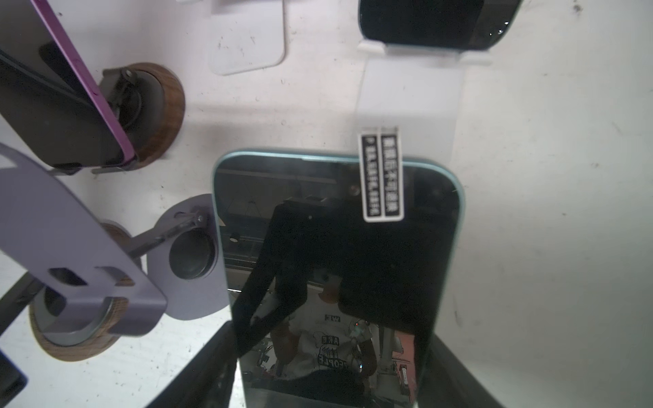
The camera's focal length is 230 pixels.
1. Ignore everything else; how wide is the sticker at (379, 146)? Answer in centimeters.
The sticker at (379, 146) has a width of 1.1 centimeters.
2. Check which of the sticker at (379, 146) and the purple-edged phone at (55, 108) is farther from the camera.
When the sticker at (379, 146) and the purple-edged phone at (55, 108) are compared by camera distance, the farther is the purple-edged phone.
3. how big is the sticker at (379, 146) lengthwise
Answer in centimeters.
At its longest, the sticker at (379, 146) measures roughly 2.3 centimeters.
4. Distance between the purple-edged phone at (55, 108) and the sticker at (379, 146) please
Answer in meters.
The segment joining the purple-edged phone at (55, 108) and the sticker at (379, 146) has a length of 0.200 meters.
